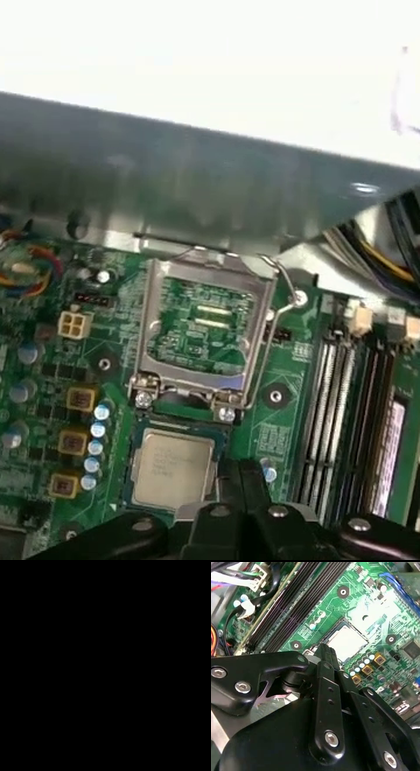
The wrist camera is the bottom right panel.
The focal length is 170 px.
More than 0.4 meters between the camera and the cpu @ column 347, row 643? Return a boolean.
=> false
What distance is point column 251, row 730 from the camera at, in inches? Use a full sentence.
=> Relative to the camera, point column 251, row 730 sits at a depth of 2.3 inches.
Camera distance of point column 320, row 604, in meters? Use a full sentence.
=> Looking through the camera, point column 320, row 604 is about 0.175 meters away.
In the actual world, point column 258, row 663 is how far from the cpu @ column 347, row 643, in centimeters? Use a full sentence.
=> Taking depth into account, point column 258, row 663 and the cpu @ column 347, row 643 are 12.2 centimeters apart.
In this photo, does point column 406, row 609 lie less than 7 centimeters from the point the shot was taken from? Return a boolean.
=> false
